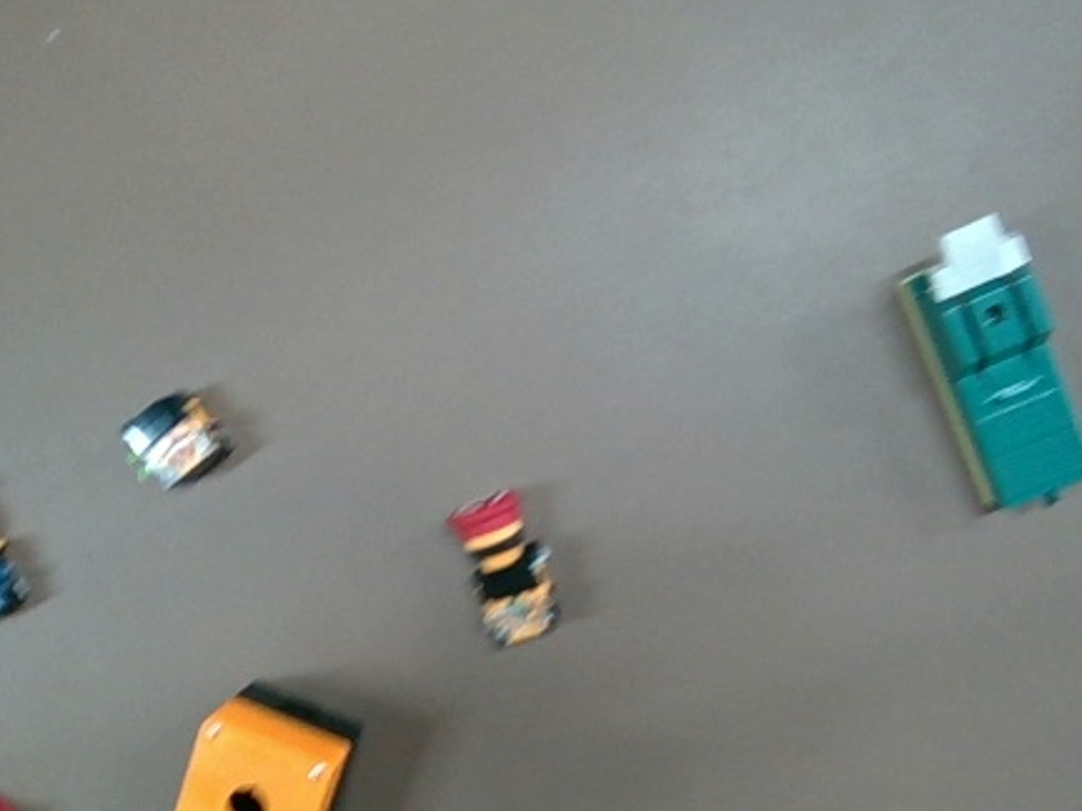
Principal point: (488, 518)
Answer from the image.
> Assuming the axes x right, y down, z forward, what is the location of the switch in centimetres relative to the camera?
[23.4, -6.8, 44.4]
